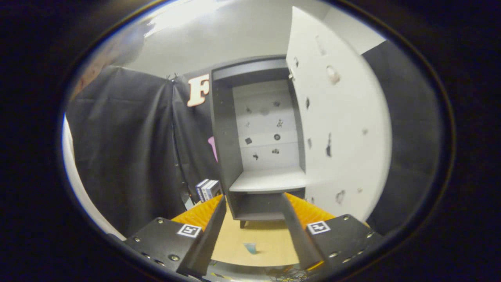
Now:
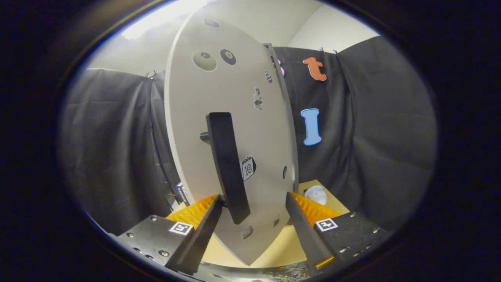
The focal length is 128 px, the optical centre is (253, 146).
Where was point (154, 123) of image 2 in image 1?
[175, 124]
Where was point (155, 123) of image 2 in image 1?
[176, 125]
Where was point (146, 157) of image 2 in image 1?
[165, 157]
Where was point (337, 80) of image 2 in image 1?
hidden
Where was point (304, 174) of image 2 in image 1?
hidden
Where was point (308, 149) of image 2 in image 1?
hidden
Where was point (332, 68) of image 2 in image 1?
hidden
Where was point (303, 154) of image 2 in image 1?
hidden
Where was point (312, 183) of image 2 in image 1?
hidden
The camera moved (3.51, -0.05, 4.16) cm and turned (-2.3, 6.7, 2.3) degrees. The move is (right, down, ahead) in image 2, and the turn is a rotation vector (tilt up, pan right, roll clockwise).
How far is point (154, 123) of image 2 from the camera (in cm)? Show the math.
Same point in image 1: (175, 124)
Lens distortion: too large to triangulate
Depth ~ 83.7 cm
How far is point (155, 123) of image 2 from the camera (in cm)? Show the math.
Same point in image 1: (176, 125)
Lens distortion: too large to triangulate
Depth ~ 83.9 cm
